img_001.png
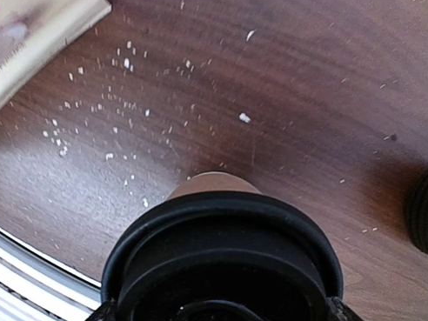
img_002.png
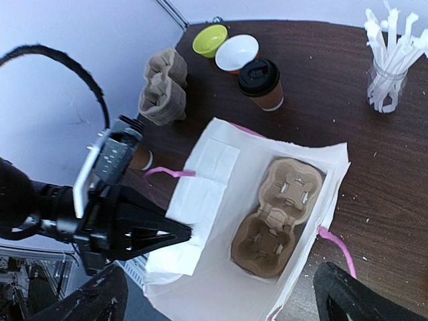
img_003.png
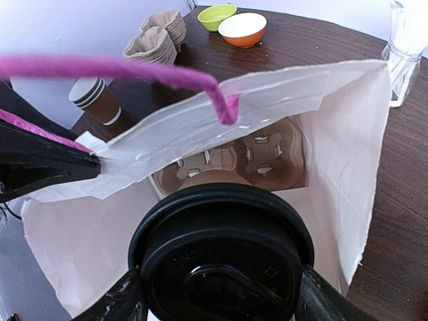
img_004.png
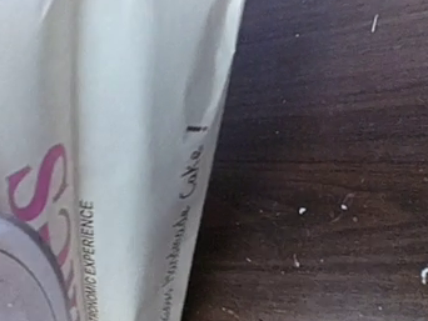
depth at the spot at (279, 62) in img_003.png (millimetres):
454
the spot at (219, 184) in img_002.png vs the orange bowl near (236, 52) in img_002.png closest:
spot at (219, 184) in img_002.png
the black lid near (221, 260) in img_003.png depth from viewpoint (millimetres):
79
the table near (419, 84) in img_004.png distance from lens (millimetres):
177
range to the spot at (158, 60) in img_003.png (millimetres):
449
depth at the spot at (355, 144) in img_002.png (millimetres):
383
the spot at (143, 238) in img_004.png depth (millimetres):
154
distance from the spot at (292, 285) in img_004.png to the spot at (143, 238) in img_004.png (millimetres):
82
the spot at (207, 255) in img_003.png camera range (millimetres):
78
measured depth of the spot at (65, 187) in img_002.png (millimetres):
195
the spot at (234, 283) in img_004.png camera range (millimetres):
216
